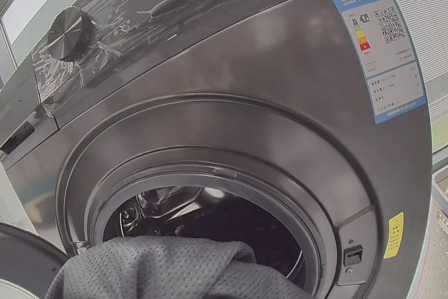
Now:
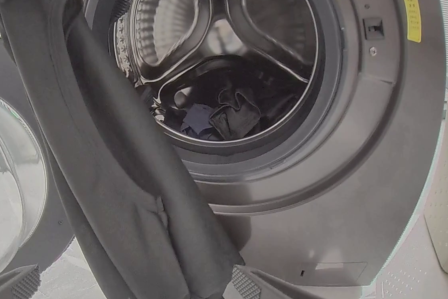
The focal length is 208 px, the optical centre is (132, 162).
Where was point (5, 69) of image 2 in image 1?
[26, 265]
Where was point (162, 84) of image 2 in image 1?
[163, 222]
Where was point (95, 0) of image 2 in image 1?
[106, 219]
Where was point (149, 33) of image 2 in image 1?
hidden
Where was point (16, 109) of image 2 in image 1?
[38, 297]
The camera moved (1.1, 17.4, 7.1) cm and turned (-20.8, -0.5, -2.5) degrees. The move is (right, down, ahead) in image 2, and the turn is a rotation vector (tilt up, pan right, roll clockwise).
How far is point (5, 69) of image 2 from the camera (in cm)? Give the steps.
In image 1: (26, 265)
Lens distortion: too large to triangulate
Depth by eye ≈ 25.0 cm
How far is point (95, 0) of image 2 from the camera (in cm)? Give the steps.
In image 1: (106, 219)
Lens distortion: too large to triangulate
Depth by eye ≈ 21.5 cm
